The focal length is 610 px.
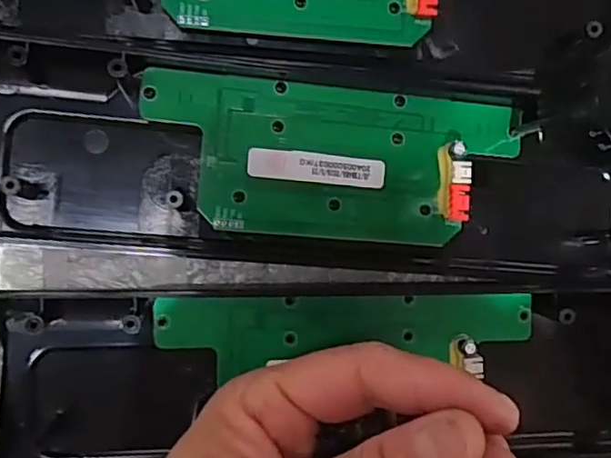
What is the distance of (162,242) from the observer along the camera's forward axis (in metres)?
0.22

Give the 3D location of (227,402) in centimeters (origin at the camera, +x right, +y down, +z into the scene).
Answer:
(-2.1, 4.7, 16.6)

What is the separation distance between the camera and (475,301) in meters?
0.23

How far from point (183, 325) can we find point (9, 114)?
93 millimetres

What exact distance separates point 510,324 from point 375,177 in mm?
76

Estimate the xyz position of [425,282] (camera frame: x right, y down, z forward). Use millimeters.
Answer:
(47, 21, 236)

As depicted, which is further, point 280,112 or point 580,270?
point 580,270

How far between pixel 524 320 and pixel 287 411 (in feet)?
0.37

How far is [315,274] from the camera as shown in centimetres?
23.3

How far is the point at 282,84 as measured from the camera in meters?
0.22

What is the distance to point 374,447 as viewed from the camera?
14.2 cm

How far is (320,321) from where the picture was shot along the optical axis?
0.23 m

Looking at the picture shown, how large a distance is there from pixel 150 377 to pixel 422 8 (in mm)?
186

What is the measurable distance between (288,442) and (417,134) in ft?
0.39

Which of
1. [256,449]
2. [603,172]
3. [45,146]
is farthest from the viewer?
[603,172]

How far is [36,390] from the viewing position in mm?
222

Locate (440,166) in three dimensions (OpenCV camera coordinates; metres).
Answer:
(0.050, -0.023, 0.225)

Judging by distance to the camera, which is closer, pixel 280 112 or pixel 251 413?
pixel 251 413

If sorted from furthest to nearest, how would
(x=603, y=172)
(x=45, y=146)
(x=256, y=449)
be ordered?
(x=603, y=172), (x=45, y=146), (x=256, y=449)

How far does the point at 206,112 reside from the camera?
0.705 feet

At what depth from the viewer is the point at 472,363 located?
0.730 ft

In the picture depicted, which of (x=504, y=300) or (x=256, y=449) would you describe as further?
(x=504, y=300)

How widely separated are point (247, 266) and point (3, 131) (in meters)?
0.10
